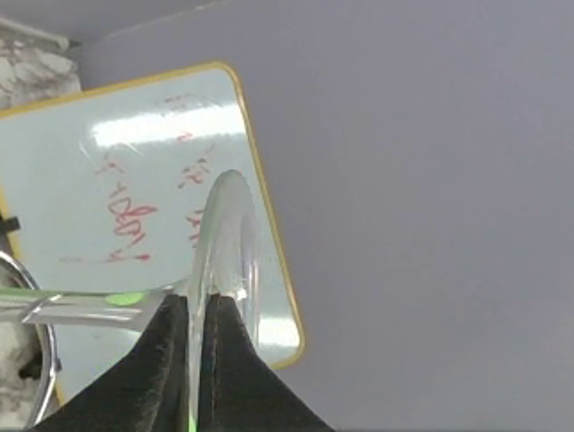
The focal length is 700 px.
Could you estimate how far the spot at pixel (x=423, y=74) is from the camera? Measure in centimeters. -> 84.4 cm.
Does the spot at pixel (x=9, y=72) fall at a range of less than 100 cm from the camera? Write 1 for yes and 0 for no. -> 1
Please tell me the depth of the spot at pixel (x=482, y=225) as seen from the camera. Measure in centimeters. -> 83.3 cm.
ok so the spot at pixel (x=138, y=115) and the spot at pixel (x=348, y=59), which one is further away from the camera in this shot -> The spot at pixel (x=348, y=59).
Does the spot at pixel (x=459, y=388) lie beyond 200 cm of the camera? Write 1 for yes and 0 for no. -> 0
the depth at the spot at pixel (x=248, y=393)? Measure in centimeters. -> 9.1 cm.
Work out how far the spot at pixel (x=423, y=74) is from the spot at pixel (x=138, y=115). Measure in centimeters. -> 34.4 cm.
